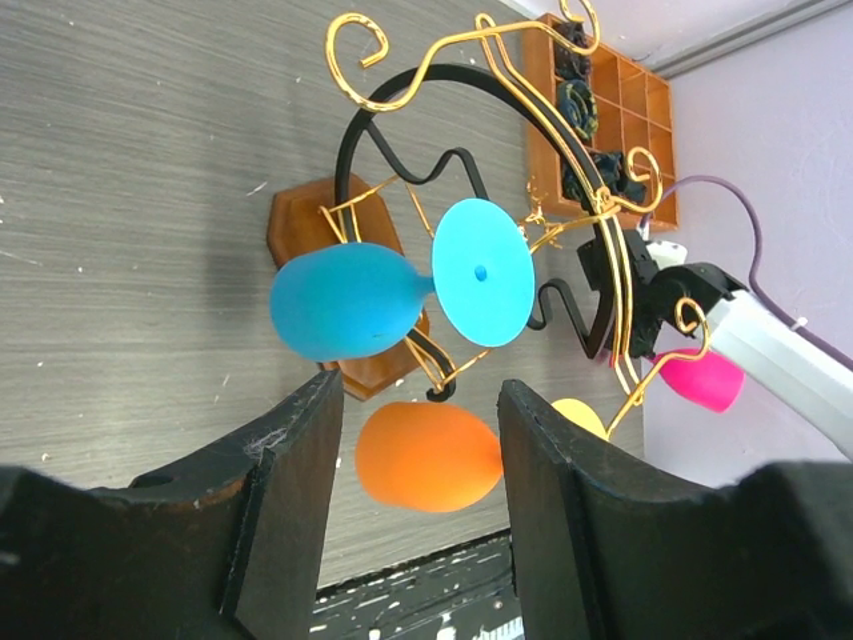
1. What's the distance to the wooden tray at pixel x=297, y=232 from the camera position in inches?
18.8
2. Give me the side offset to the thin blue disc at pixel x=484, y=276, measured from the fingertips. In inches, please.
right: 1.2
3. How far in front of the end effector tip, along its axis, is the thin blue disc at pixel x=484, y=276 in inches?
4.1
4. In this picture, the wooden tray at pixel x=297, y=232 is left of the gripper or right?
left
